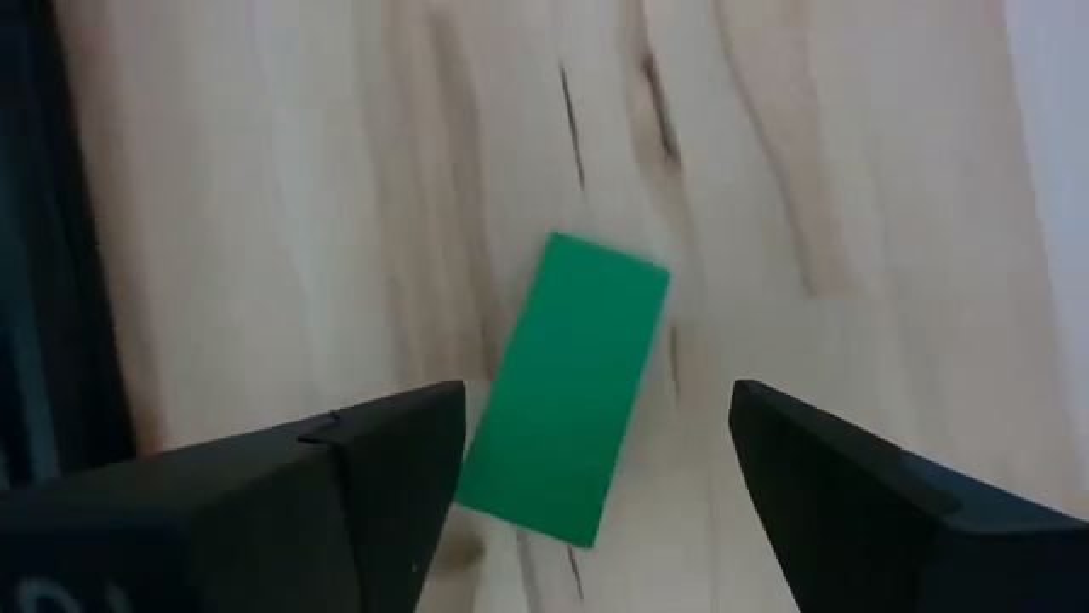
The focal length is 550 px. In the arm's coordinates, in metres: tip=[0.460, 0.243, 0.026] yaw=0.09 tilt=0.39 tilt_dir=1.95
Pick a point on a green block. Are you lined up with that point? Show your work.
Green block: at (570, 390)
Spot straight below the gripper: (601, 405)
Error right in the image ≈ -0.007 m
Error up in the image ≈ 0.003 m
Image right, in the arm's axes = (cos(yaw), sin(yaw)) = (cos(0.09), sin(0.09)) = (0.996, 0.090)
Image up, in the arm's axes = (-sin(yaw), cos(yaw)) = (-0.090, 0.996)
Move = error right · image right + error up · image up = -0.007 · (0.996, 0.090) + 0.003 · (-0.090, 0.996) = (-0.007, 0.002) m
Target = tip + move = (0.460, 0.243) + (-0.007, 0.002) = (0.453, 0.245) m
Length of the move = √((-0.007)² + 0.002²) = 0.007 m
Lined up (within 0.02 m)? 0.007 < 0.02, so yes
